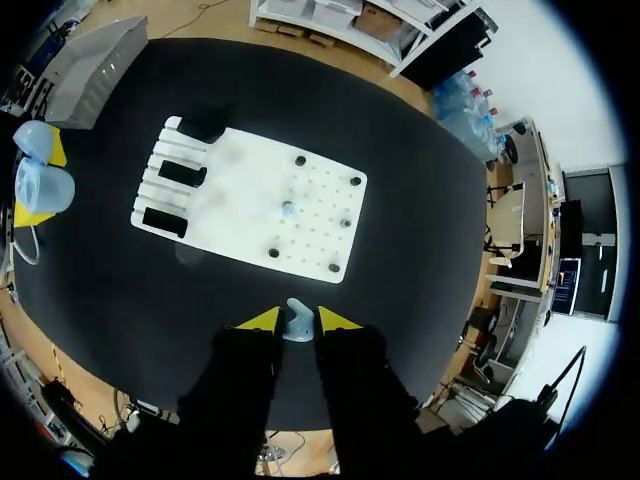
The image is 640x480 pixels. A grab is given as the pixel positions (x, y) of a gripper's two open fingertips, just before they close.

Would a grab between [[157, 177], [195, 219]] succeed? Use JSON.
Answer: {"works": false, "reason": "slips"}

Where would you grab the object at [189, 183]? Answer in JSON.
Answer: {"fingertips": [[180, 193], [192, 160]]}

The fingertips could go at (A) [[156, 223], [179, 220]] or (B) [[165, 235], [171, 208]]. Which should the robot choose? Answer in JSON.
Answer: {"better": "B", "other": "too_narrow"}

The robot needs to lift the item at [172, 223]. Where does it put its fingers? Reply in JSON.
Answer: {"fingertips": [[166, 239], [174, 205]]}

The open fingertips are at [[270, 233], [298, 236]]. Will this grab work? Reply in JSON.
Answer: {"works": false, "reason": "misses"}

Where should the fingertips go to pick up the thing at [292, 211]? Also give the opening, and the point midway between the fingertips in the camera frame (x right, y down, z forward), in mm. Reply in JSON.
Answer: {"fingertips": [[272, 211], [300, 213]], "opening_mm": 34, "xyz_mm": [-25, -25, 251]}

